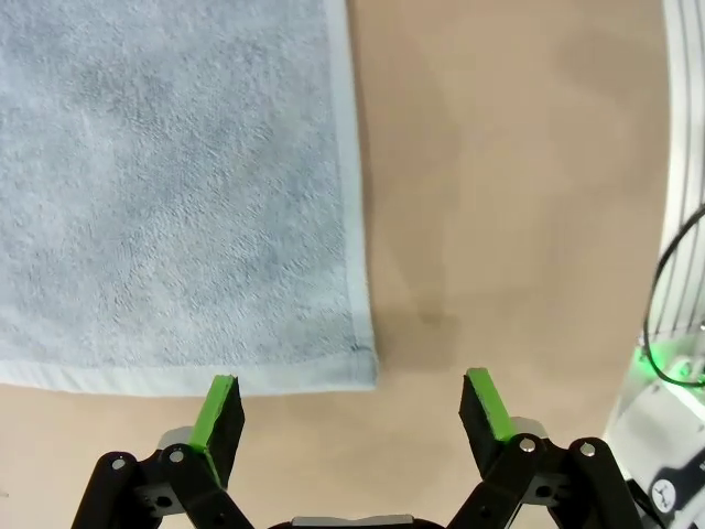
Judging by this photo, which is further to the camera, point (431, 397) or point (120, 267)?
point (431, 397)

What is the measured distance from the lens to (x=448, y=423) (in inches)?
7.12

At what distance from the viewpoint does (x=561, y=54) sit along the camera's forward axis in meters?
0.121

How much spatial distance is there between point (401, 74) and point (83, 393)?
0.705 ft

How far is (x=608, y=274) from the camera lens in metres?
0.153

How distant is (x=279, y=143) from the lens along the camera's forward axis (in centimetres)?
13.3

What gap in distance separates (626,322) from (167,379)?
22.2cm

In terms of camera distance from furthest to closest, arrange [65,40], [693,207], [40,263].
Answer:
[693,207]
[40,263]
[65,40]

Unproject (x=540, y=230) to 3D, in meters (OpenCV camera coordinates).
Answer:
(0.075, -0.016, 0.146)

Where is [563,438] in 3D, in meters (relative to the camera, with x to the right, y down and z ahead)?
(0.120, 0.094, 0.189)

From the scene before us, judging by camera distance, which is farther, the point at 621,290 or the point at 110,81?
the point at 621,290

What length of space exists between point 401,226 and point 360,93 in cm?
5.0

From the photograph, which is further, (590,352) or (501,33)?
(590,352)

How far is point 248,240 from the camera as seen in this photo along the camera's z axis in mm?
146

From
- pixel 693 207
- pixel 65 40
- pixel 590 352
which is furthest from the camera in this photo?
pixel 693 207

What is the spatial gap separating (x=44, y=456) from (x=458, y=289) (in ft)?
0.945

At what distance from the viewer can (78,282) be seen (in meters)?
0.151

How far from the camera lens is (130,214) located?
0.141 meters

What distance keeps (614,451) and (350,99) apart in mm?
472

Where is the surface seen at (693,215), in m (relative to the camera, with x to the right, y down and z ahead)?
(0.338, -0.054, 0.287)

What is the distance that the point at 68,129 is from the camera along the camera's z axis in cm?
12.6

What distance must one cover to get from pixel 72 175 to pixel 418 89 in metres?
0.140

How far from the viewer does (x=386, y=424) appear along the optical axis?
180 mm
